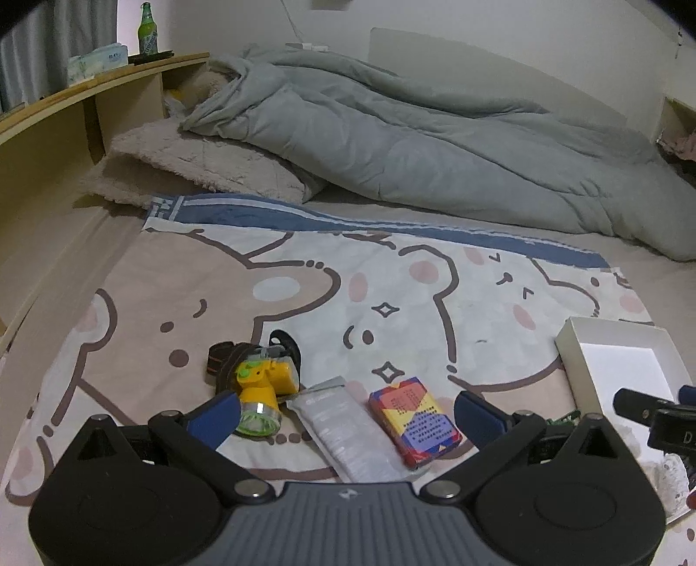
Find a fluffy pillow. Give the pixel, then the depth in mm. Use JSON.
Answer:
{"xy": [204, 170], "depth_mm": 494}

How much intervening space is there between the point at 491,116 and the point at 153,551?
1137mm

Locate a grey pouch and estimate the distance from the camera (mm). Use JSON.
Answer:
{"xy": [343, 427], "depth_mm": 300}

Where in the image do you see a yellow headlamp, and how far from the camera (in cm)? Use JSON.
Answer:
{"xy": [260, 383], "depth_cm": 29.9}

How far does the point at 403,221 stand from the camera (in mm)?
623

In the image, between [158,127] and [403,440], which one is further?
[158,127]

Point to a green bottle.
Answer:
(147,28)

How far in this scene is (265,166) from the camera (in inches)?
21.63

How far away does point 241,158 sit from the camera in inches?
20.46

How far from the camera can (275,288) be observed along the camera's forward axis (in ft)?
1.46

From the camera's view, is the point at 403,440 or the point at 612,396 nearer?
the point at 403,440

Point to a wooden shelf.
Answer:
(87, 100)

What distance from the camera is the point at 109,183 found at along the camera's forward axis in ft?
1.62

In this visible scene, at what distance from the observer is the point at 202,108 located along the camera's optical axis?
440 millimetres

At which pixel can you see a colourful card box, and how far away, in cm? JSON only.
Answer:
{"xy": [413, 420], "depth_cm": 30.6}

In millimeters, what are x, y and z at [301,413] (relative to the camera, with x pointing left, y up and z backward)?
(45, -93, -306)

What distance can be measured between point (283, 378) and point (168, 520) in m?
0.27

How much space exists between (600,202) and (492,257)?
510 millimetres

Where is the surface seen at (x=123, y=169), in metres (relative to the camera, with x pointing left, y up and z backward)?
(0.458, 0.305, -0.496)

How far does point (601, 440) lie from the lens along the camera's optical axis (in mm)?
70

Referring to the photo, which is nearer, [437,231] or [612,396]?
[612,396]

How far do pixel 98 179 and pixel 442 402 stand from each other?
0.75 meters

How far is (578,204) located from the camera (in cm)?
65.0
